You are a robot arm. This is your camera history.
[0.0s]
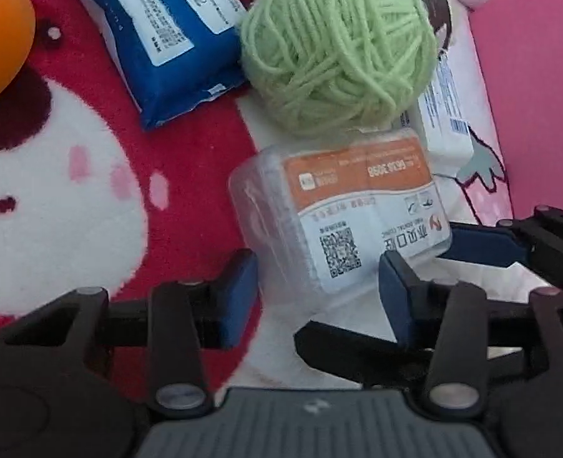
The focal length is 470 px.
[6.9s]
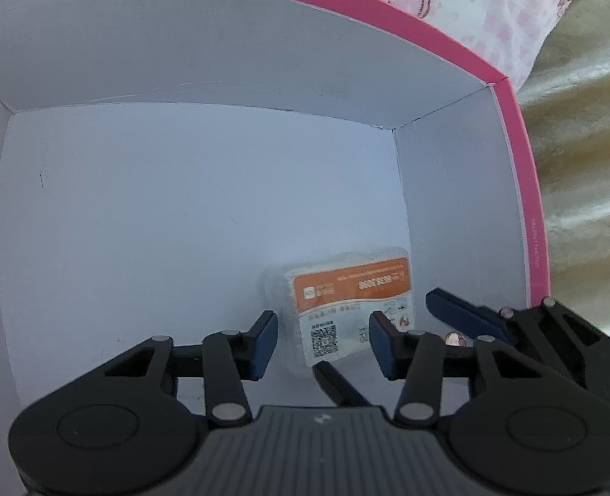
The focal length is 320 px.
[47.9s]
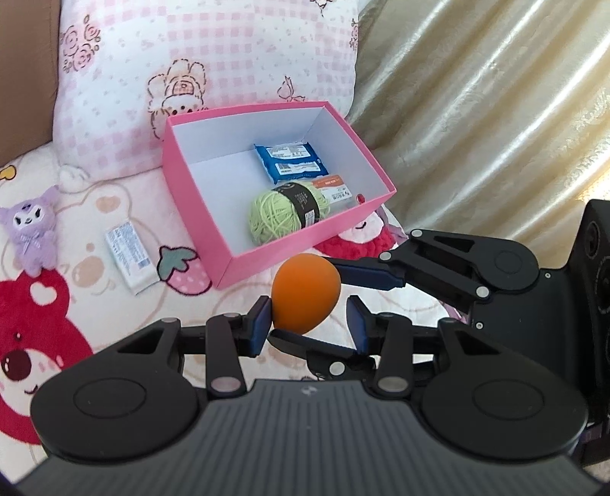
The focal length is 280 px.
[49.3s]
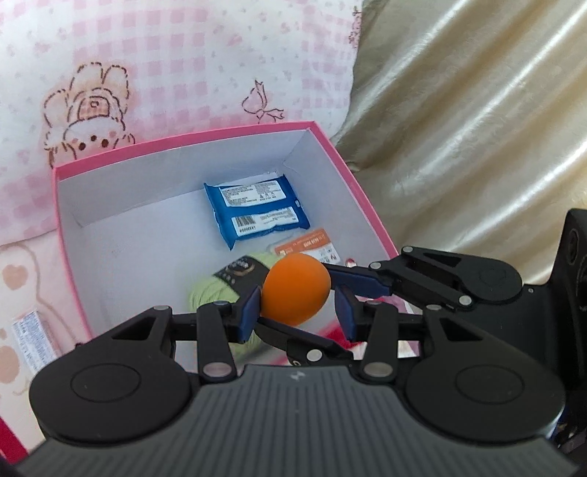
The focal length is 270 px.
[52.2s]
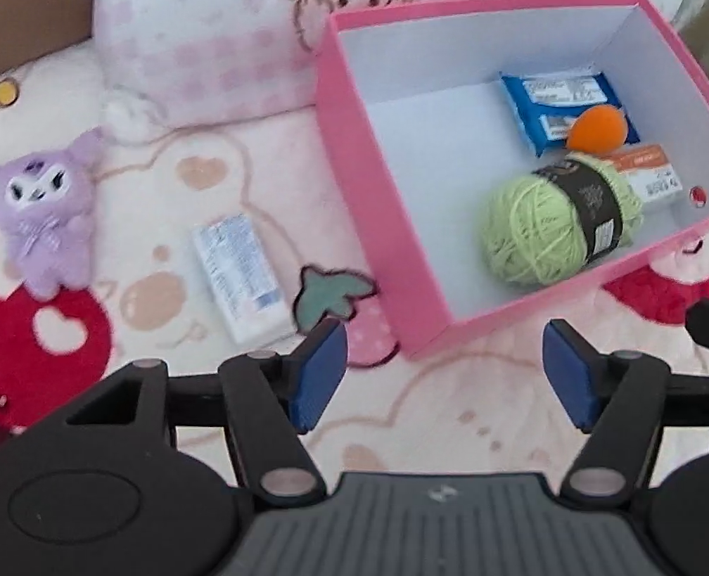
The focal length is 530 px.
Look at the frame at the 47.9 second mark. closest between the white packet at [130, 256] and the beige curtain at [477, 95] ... white packet
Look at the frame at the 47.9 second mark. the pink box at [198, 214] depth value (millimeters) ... 295
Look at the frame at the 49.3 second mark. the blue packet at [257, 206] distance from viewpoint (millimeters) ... 332
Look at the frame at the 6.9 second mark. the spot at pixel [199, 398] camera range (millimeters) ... 154
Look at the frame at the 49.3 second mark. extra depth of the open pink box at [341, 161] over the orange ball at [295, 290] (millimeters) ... 154
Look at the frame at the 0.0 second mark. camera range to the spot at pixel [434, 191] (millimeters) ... 183
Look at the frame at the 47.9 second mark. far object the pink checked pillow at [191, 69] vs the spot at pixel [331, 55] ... spot at pixel [331, 55]
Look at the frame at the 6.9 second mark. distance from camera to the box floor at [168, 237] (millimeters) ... 158
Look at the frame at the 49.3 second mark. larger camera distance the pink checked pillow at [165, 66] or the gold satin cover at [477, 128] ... gold satin cover
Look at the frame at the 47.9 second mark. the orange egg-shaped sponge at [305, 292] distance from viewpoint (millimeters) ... 144
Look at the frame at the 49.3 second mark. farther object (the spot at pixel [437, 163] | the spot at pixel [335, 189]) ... spot at pixel [437, 163]
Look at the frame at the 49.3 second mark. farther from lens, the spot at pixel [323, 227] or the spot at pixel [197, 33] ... spot at pixel [323, 227]
